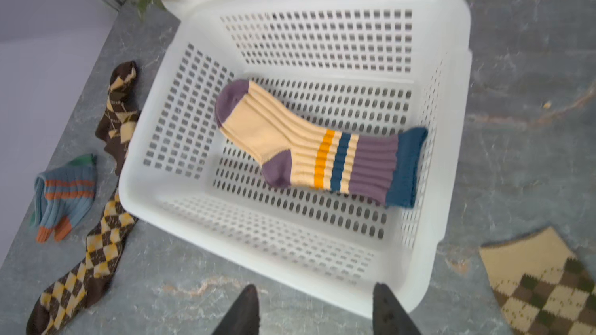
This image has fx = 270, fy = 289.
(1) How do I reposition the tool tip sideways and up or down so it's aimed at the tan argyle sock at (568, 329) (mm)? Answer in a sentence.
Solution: Shift 215 mm to the right and 139 mm down.
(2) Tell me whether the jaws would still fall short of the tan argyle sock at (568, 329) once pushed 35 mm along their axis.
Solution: Yes.
